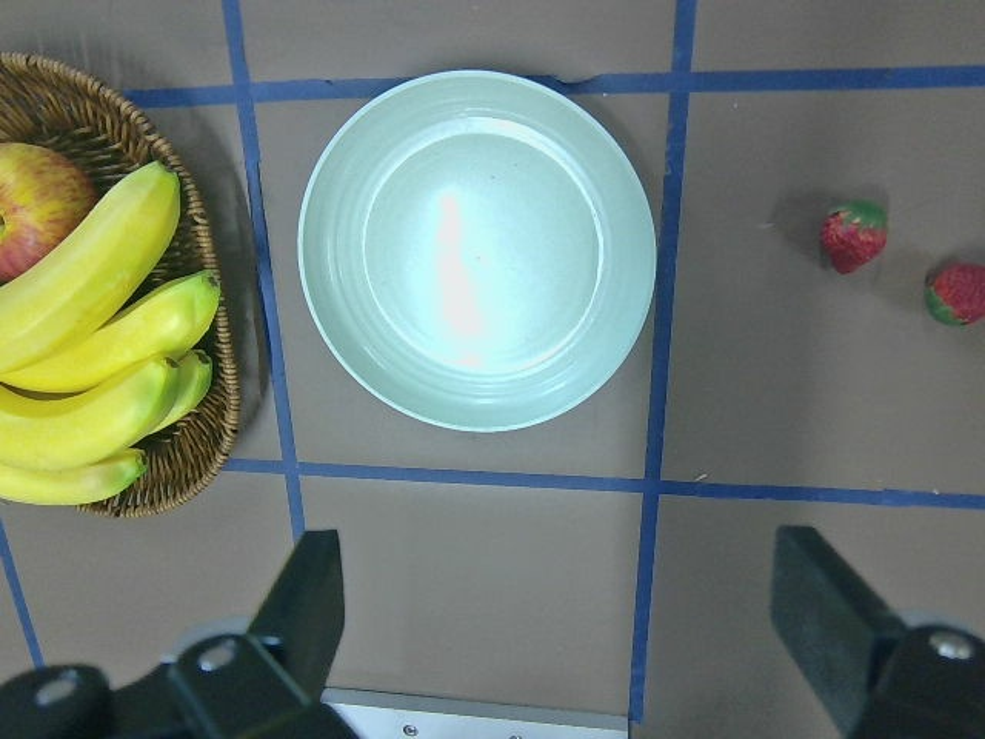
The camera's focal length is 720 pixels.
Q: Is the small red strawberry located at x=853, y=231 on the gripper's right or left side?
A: right
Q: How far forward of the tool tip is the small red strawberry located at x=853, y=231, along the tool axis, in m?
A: ~0.221m
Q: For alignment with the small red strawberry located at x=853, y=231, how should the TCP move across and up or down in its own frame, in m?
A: right: 0.158m; up: 0.063m
